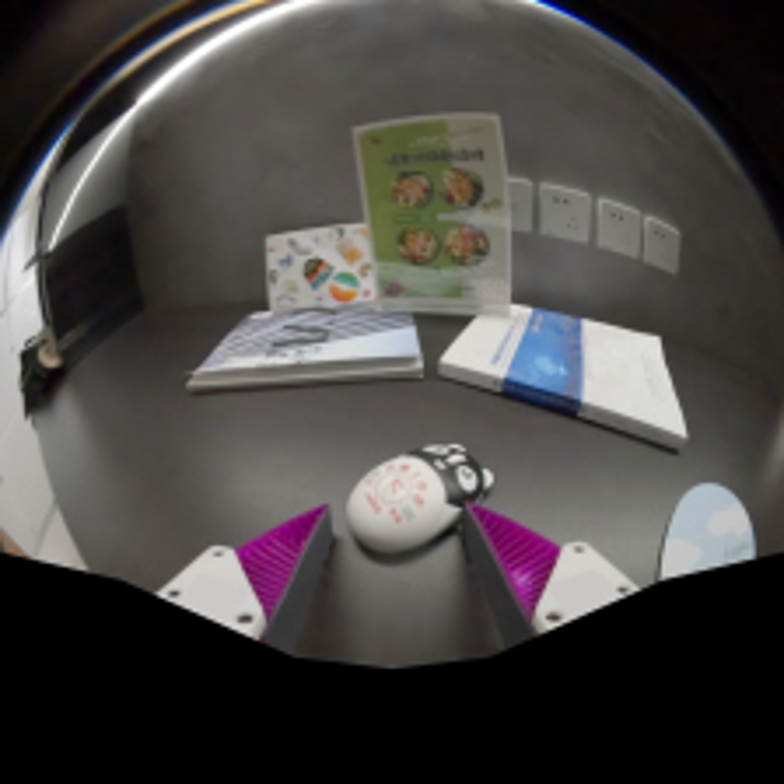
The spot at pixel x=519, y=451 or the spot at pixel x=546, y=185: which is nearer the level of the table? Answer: the spot at pixel x=519, y=451
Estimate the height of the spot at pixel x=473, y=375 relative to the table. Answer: 1.6cm
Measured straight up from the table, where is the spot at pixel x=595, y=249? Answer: 14.3cm
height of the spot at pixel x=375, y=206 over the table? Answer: 18.3cm
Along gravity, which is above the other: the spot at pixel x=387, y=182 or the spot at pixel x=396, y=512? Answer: the spot at pixel x=387, y=182
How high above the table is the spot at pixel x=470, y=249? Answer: 11.9cm
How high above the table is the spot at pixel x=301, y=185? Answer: 24.5cm
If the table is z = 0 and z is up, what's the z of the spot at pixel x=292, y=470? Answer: 0.0cm
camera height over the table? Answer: 18.8cm
